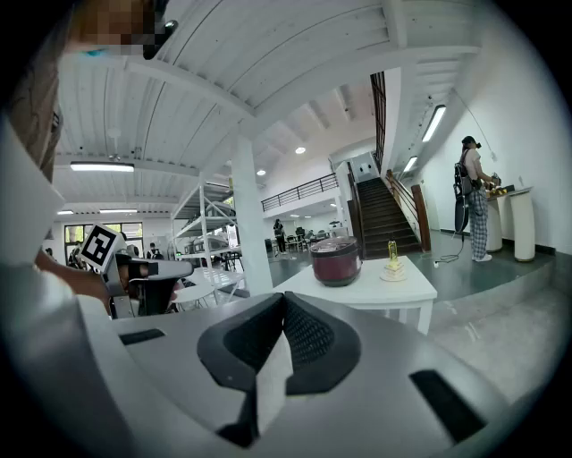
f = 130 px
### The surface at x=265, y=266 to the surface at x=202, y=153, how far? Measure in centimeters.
245.2cm

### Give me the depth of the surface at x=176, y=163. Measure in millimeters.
2218mm

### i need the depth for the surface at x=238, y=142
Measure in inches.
67.9in

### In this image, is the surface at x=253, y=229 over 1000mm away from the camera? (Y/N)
Y

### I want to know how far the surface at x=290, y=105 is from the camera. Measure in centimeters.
136.7cm

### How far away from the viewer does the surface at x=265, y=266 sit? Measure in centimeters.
176.6cm

